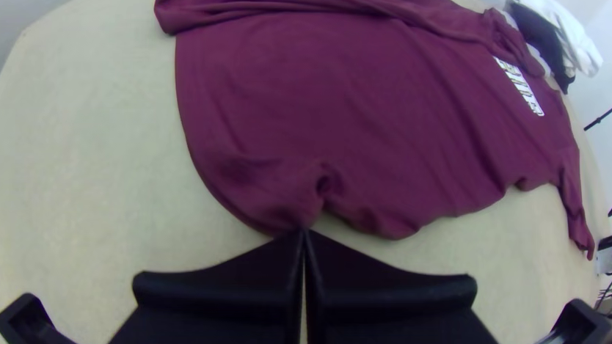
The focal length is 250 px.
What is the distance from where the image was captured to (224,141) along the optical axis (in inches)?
5.90

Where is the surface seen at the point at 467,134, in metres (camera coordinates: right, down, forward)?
(0.148, -0.034, 0.196)

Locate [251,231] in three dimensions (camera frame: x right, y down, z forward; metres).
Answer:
(-0.030, 0.033, 0.136)

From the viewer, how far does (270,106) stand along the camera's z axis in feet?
0.545

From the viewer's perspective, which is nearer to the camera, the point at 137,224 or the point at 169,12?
the point at 137,224

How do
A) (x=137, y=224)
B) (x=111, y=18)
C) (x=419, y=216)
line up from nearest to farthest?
(x=137, y=224), (x=419, y=216), (x=111, y=18)

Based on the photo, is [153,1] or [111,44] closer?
[111,44]

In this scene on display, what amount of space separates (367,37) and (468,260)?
215mm

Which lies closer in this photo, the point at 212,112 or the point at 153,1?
the point at 212,112

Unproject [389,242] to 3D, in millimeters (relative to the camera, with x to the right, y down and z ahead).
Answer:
(53, 45, 150)

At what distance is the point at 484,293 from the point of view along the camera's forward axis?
0.149 m

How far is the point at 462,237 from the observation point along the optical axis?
16.2 centimetres

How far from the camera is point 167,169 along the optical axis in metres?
0.138

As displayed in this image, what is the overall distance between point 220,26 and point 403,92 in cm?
17.0

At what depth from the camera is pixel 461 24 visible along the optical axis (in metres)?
0.270

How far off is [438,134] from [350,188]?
3.85 inches

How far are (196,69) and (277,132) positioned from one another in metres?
0.083

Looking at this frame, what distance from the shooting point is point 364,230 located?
0.486ft

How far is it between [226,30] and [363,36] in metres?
0.127

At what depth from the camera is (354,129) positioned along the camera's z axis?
172 mm

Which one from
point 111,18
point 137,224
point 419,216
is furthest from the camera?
point 111,18

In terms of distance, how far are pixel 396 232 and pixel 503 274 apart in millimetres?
127

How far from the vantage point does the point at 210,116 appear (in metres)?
0.155
